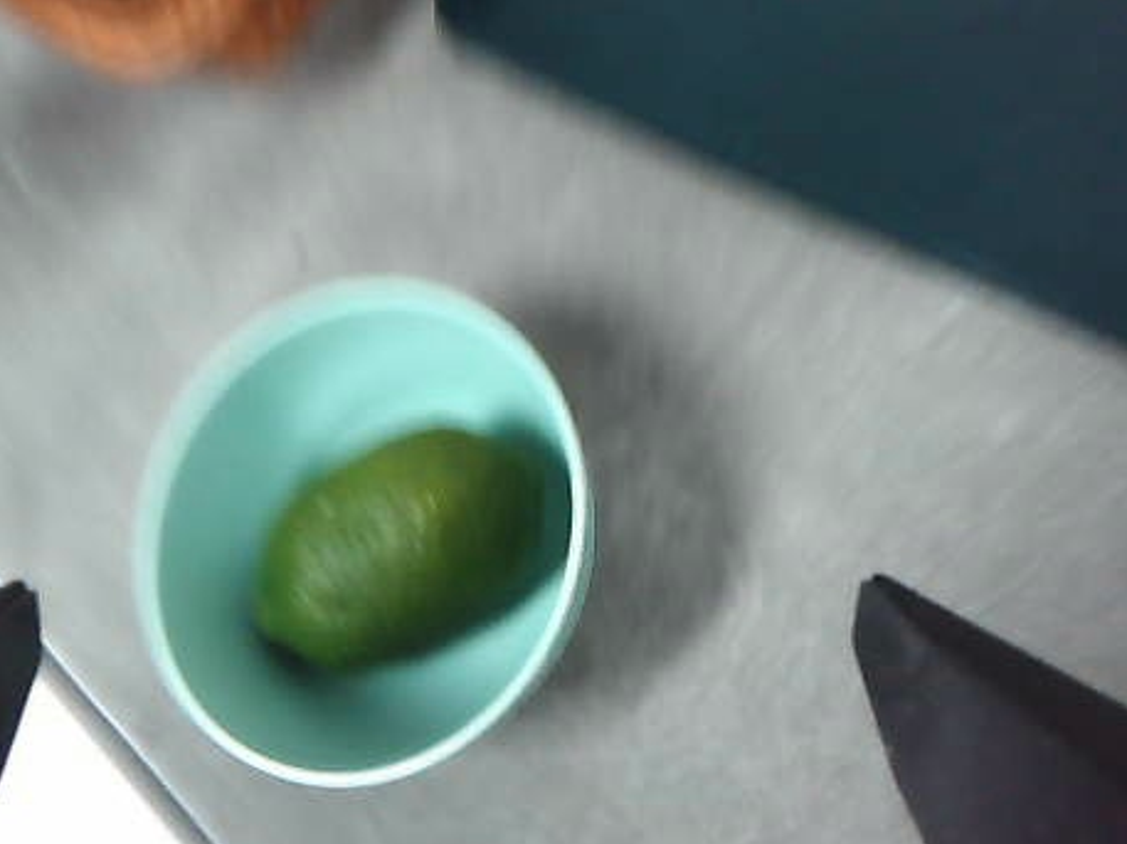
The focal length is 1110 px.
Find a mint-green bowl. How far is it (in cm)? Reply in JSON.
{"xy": [353, 364], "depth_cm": 30.9}
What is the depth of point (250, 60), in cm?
38.9
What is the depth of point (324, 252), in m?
0.37
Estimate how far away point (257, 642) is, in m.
0.30
